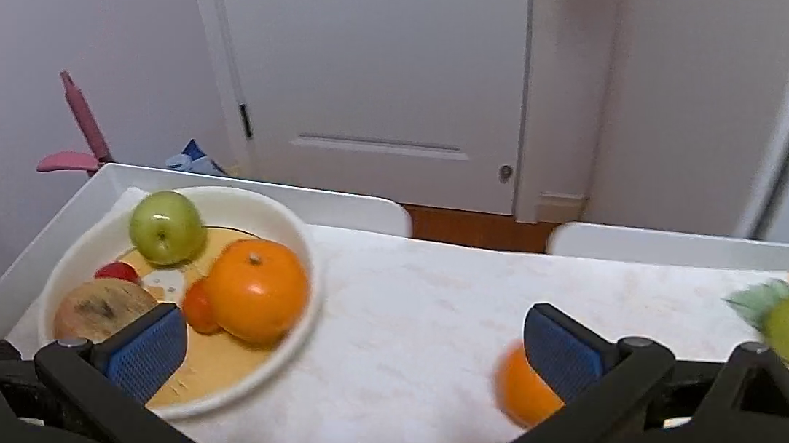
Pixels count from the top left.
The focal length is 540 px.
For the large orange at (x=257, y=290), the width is 0.059 meters.
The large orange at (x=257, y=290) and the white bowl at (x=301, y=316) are 0.037 meters apart.
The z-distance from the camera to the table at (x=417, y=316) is 0.343 meters.
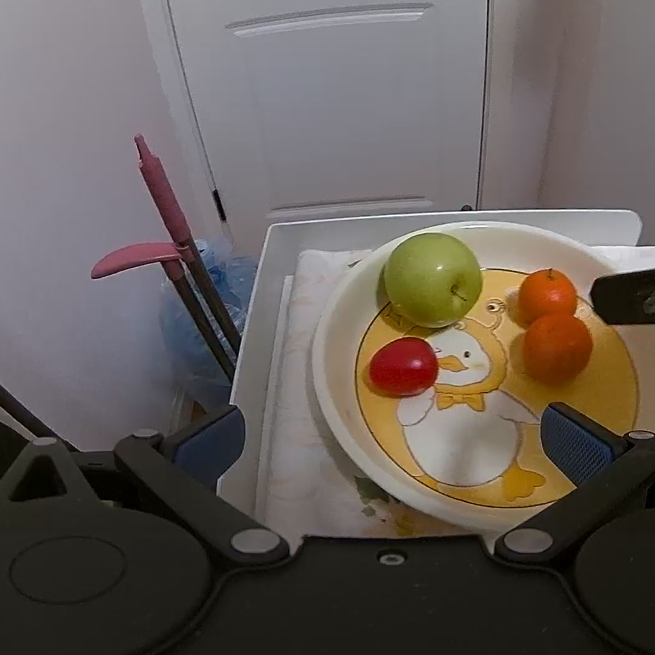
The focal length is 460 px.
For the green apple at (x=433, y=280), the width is 0.055 meters.
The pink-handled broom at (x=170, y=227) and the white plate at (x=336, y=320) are 0.250 meters apart.
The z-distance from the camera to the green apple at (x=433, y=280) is 0.242 meters.
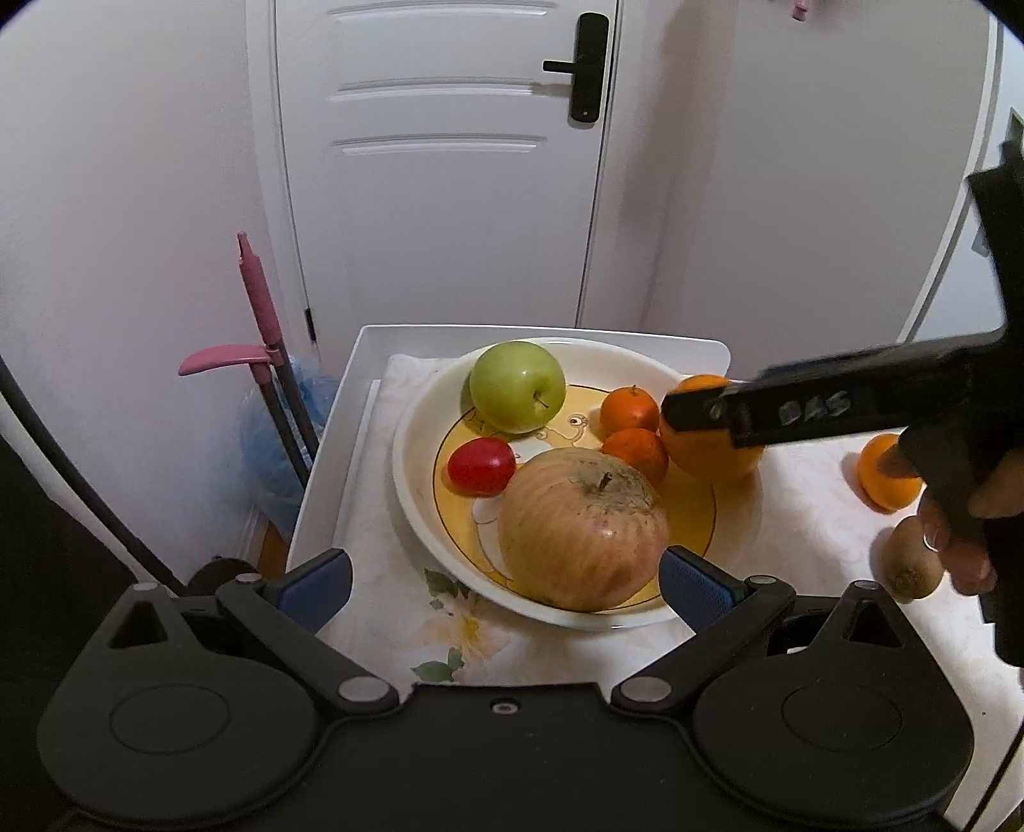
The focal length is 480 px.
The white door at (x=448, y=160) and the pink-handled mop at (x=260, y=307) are 0.787 meters apart.
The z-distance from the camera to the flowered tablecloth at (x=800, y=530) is 0.253 meters.
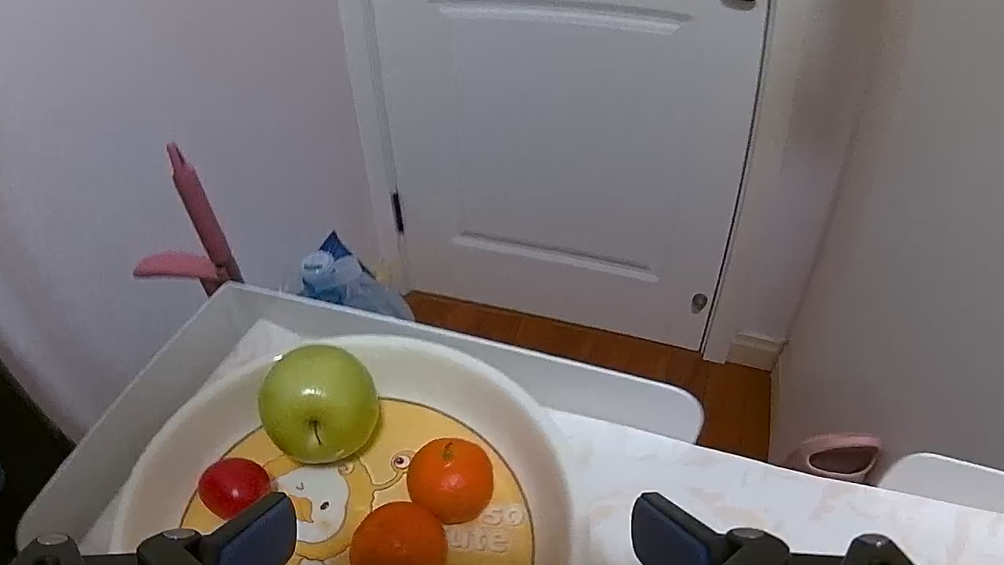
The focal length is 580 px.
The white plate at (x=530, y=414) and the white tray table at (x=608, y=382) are 0.041 meters apart.
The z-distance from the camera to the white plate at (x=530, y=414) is 0.249 meters.
